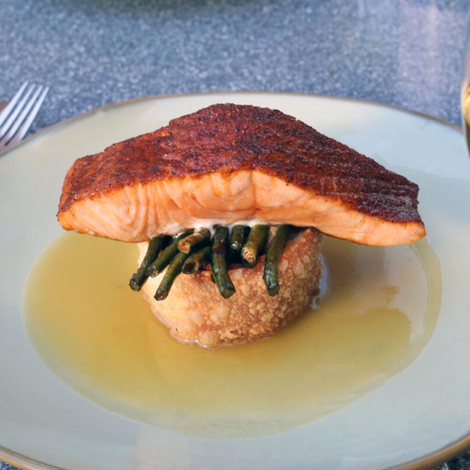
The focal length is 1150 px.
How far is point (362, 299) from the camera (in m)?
0.468
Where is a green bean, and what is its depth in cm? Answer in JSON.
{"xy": [221, 264], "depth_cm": 43.4}
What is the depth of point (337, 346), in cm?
44.4
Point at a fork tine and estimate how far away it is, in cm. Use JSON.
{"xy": [21, 117], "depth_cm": 58.5}
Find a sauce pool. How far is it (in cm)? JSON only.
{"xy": [234, 377], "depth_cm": 43.5}
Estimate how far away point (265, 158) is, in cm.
43.5
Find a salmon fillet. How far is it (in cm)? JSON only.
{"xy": [237, 180], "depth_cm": 43.0}
